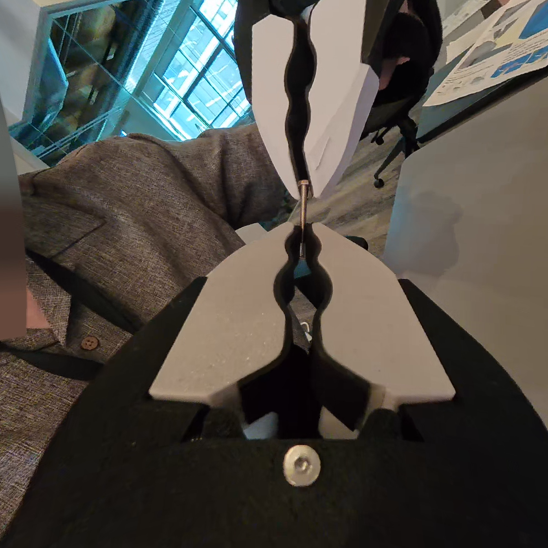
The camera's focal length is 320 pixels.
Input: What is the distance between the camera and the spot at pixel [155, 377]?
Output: About 0.072 metres.
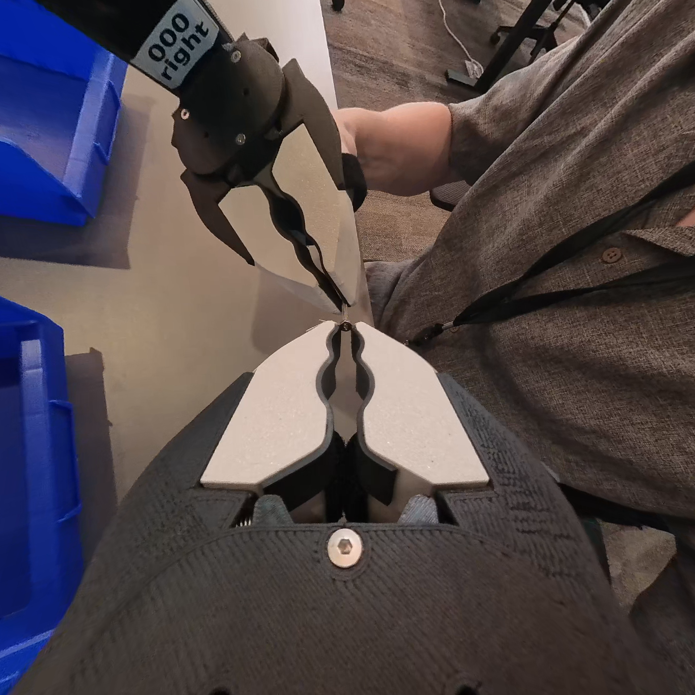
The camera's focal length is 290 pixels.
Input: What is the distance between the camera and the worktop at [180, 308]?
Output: About 0.287 metres.
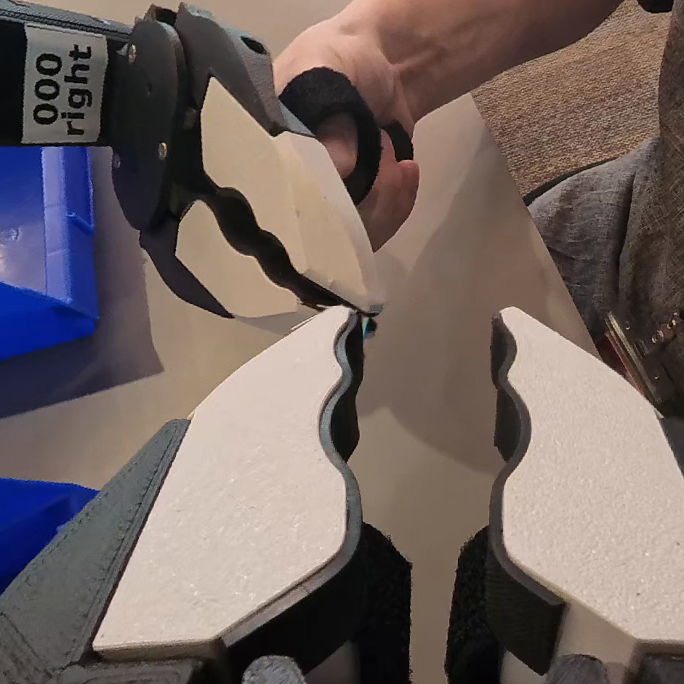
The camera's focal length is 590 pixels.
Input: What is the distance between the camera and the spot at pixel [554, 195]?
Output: About 0.493 metres.
